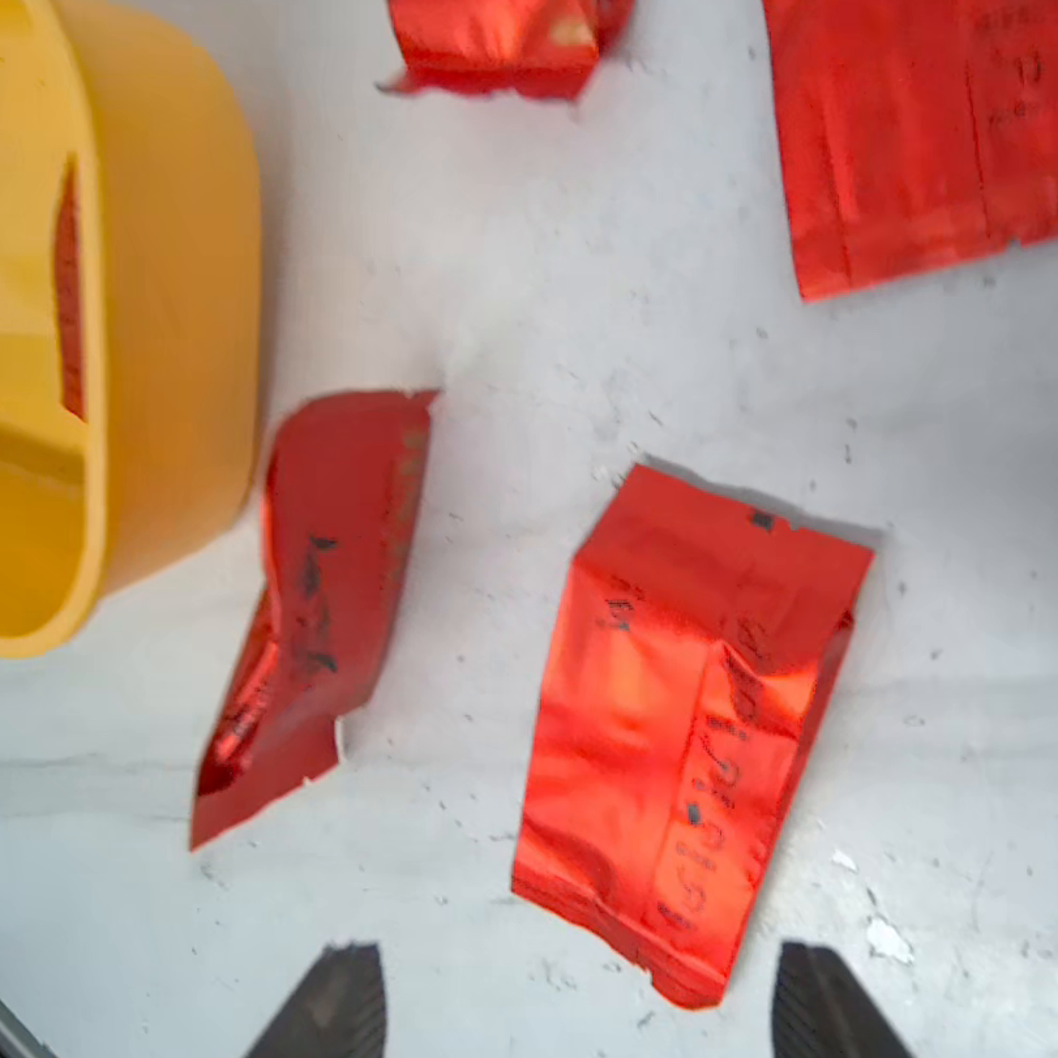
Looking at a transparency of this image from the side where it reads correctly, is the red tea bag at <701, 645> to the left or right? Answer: right
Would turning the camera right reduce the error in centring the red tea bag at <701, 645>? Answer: yes
